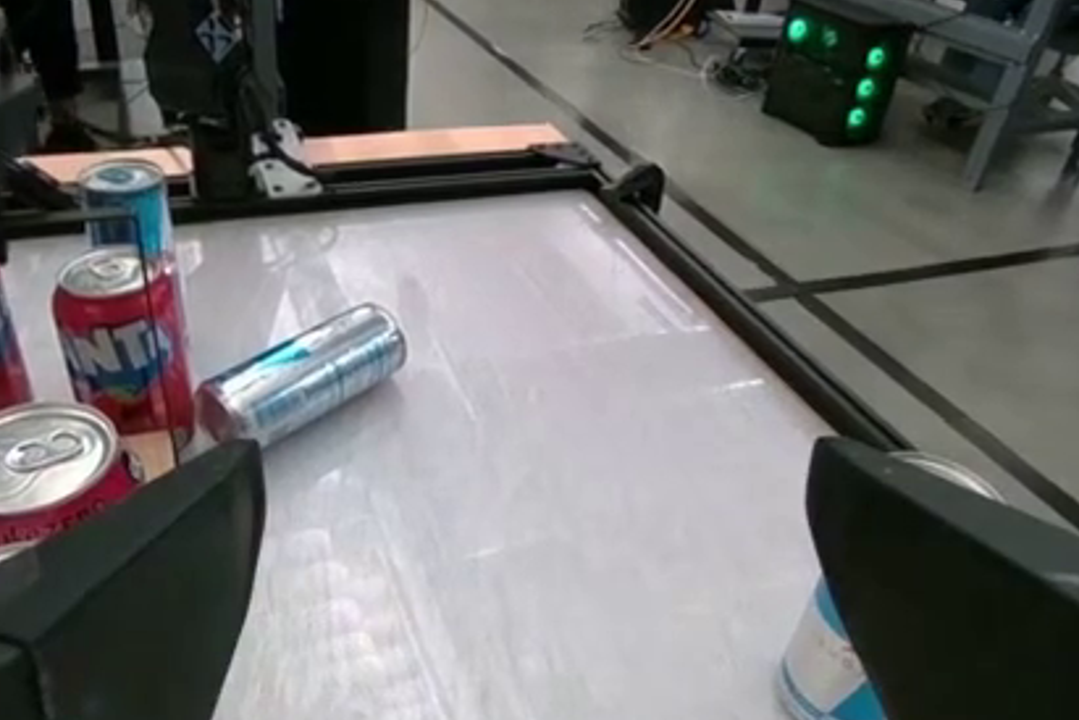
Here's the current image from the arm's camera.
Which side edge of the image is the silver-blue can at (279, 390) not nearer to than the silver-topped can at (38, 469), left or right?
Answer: left
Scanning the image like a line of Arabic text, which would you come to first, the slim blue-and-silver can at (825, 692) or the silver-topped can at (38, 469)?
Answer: the slim blue-and-silver can
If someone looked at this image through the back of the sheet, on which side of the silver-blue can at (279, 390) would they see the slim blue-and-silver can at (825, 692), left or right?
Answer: left
